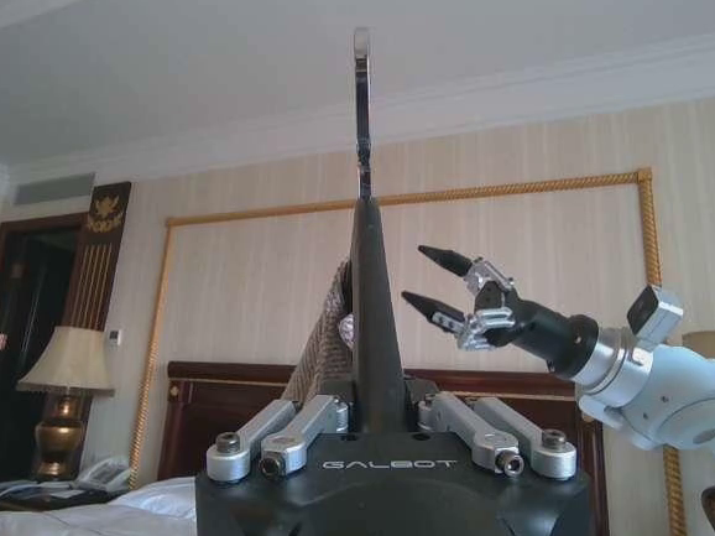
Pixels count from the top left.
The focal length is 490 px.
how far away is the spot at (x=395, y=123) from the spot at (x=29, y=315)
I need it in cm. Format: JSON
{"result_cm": 291.3}

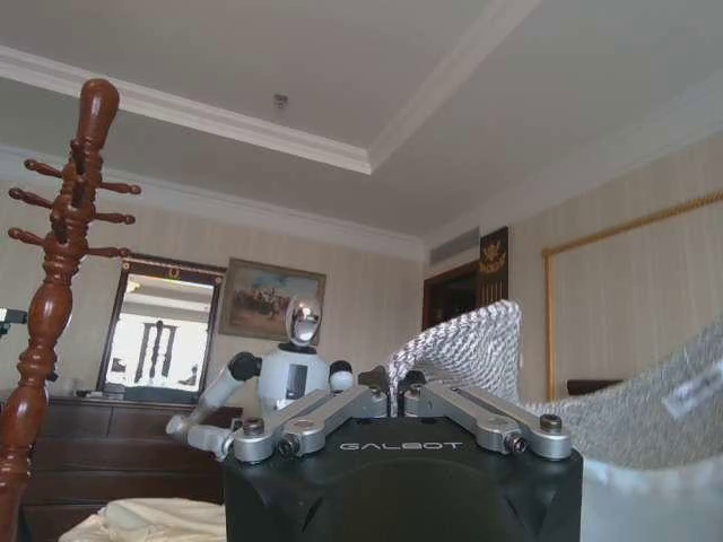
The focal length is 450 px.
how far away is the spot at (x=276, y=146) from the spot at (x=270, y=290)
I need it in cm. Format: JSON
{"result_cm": 127.1}

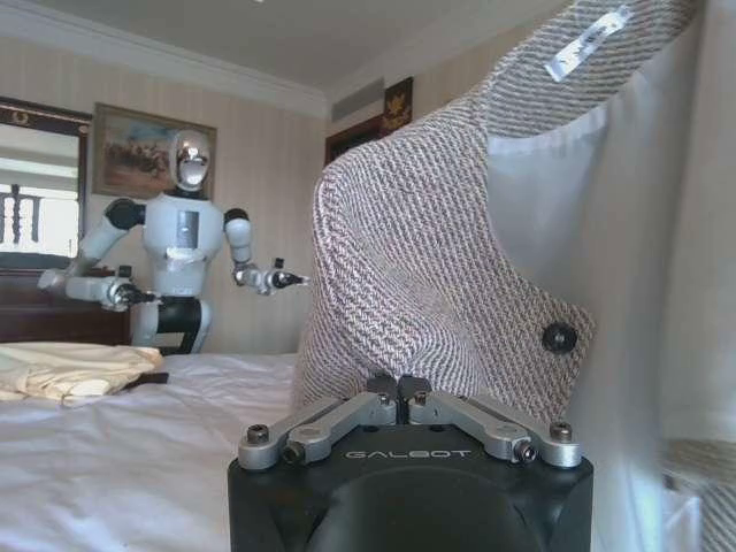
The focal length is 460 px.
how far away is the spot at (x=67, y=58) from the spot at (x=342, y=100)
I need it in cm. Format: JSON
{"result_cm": 196.3}

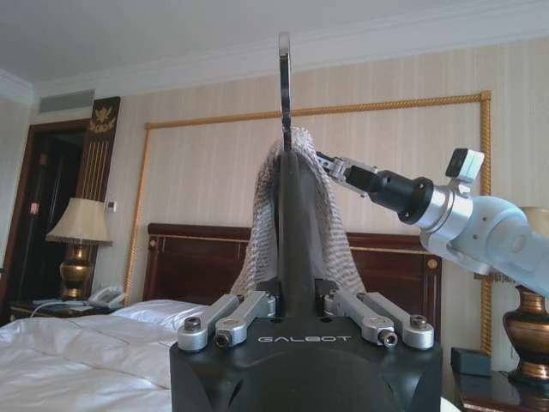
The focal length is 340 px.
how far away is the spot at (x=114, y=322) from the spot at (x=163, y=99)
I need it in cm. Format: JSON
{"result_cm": 180.6}

